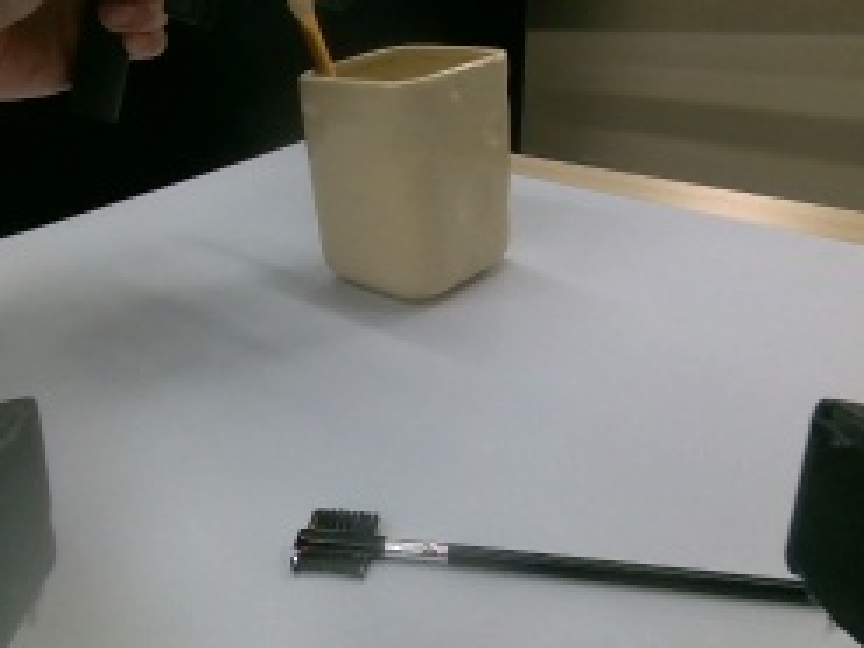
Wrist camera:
Operator: After applying np.flipud to the image, which would appear lower, the small brush at x=337, y=548 or the cup?
Robot: The cup
Operator: If the camera moved only as far as the small brush at x=337, y=548 is away, would it still fall short of the makeup brush at x=306, y=19?
Robot: Yes
